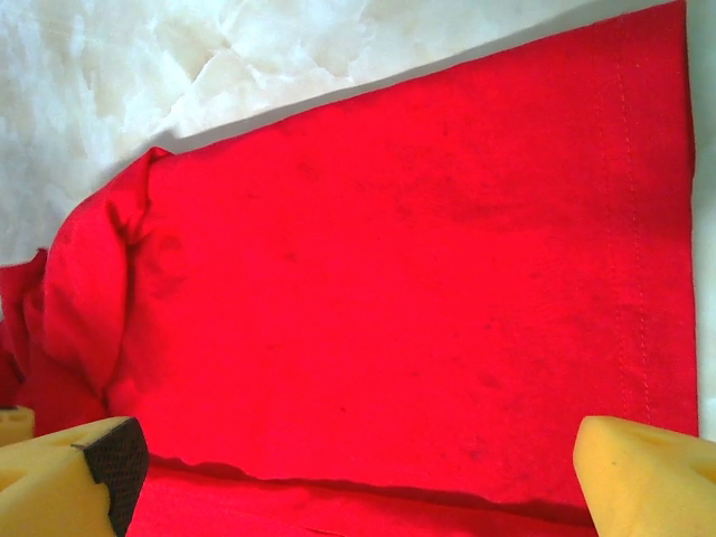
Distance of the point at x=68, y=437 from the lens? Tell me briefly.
Roughly 8.1 cm.

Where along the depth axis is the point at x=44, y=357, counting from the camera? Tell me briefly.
31.1 cm from the camera.

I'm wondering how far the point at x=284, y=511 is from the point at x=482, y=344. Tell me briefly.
Looks like 15.7 cm.

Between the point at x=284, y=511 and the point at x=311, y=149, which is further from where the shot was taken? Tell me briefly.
the point at x=284, y=511

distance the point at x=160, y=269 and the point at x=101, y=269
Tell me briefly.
Around 4.1 cm, point to point.

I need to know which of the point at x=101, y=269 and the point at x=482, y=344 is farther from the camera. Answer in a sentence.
The more distant is the point at x=101, y=269.

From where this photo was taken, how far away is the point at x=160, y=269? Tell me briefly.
Somewhere near 25.9 cm.

